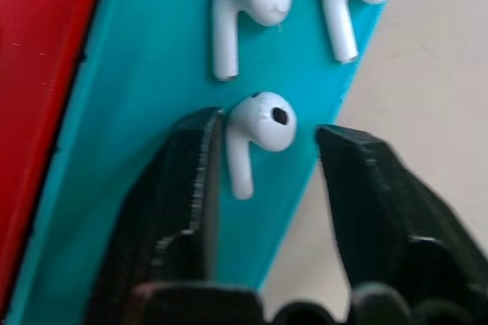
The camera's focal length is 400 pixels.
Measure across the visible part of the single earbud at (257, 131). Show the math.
Actual size ≈ 2.4 cm
Edges: (229, 169), (282, 99)
Size in pixels = √((282 - 229)² + (169 - 99)²) = 88 px
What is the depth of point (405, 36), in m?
0.124
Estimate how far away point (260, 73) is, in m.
0.106
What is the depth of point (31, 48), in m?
0.080
